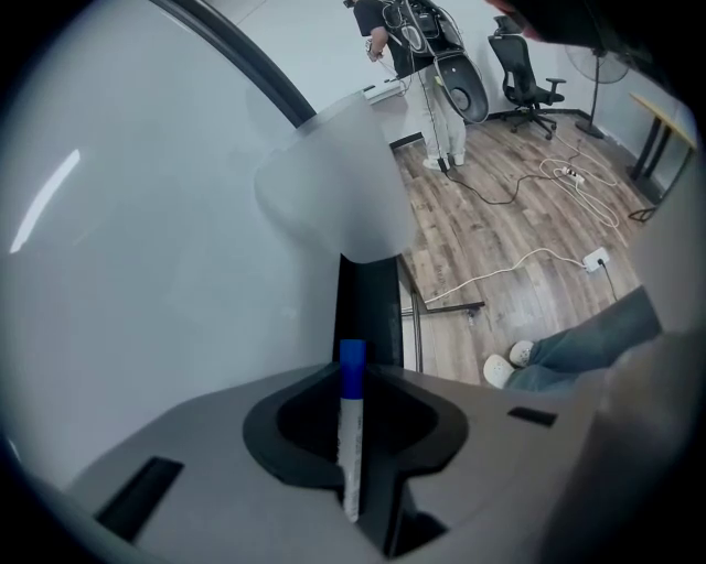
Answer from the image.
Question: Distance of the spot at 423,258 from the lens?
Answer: 105.1 cm

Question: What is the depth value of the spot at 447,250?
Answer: 97.8 cm

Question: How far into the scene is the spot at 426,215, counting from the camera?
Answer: 115.7 cm

